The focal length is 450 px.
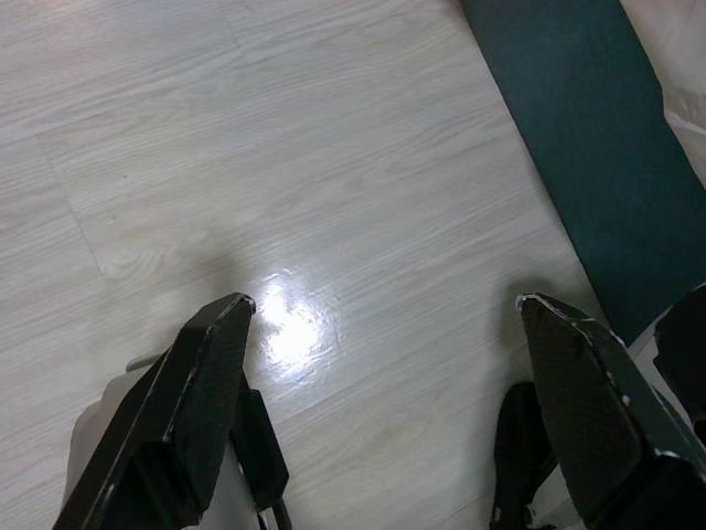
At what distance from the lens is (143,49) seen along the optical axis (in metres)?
0.498

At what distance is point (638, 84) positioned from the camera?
39.7 cm

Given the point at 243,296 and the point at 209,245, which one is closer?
the point at 243,296

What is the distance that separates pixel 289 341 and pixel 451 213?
0.250 m

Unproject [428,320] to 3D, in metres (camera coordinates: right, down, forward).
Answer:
(0.087, 0.068, 0.532)

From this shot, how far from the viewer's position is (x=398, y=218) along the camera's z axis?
21.19 inches

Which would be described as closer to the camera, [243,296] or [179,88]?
[243,296]

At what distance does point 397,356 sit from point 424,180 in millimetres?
215

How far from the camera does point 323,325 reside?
0.507 m

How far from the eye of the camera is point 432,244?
54.4cm

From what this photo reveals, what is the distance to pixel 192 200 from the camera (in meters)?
0.489

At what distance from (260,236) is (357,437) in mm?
250

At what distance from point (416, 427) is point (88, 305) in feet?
1.245

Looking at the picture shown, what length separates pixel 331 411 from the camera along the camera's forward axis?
0.497m

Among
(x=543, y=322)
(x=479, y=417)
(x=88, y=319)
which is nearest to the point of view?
(x=543, y=322)

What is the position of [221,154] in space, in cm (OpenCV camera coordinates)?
(-15.1, -12.3, 50.2)

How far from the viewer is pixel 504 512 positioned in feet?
1.638

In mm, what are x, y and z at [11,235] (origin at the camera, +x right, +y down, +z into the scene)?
(-345, -28, 445)

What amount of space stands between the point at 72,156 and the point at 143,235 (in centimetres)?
11.1

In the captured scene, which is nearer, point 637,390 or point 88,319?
point 637,390

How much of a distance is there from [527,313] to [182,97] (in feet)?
1.638

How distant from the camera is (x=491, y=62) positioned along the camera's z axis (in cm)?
58.8

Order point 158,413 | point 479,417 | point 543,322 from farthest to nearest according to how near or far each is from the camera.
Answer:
1. point 479,417
2. point 543,322
3. point 158,413
